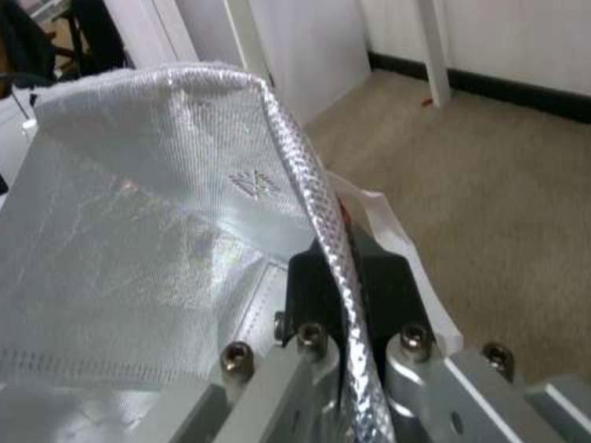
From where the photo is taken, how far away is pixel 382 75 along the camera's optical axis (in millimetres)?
1486

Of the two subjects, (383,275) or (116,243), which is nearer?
(383,275)

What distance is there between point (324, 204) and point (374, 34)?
4.920 feet

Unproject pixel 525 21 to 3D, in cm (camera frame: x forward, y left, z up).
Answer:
(87.7, -54.7, 35.6)

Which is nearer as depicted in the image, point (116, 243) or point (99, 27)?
point (116, 243)

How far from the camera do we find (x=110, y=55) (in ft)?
6.115

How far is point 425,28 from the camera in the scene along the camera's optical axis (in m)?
1.065

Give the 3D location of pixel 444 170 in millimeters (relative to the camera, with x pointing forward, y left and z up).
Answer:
(949, -380, 97)

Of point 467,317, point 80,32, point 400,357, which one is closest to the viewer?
point 400,357

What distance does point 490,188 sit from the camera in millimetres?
837

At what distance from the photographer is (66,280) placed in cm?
20.5

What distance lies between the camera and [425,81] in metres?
1.302

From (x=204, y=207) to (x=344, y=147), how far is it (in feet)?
3.550

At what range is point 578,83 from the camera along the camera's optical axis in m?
0.824

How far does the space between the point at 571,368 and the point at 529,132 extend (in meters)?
0.517

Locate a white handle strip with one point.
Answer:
(393, 237)

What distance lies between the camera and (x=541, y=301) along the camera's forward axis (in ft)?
2.021

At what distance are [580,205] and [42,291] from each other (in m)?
0.849
